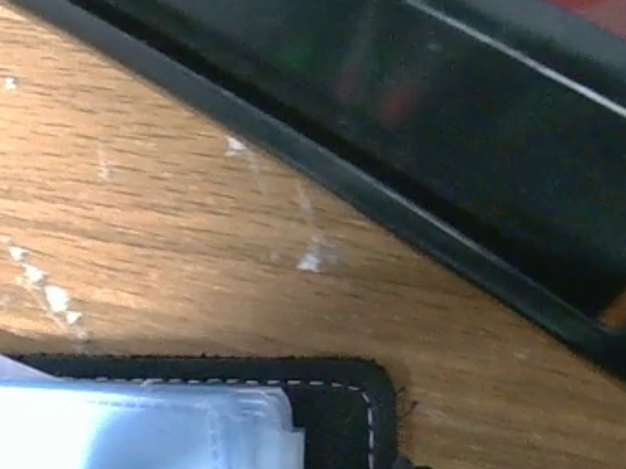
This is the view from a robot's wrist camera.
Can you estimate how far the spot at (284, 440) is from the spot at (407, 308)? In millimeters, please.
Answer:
25 mm
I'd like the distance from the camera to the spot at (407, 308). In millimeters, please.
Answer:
101 mm
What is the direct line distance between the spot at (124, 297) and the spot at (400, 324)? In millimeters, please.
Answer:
42 mm
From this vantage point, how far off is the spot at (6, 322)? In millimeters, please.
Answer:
114 mm
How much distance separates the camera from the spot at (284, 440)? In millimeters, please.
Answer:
94 mm
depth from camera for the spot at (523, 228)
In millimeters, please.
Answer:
66 mm
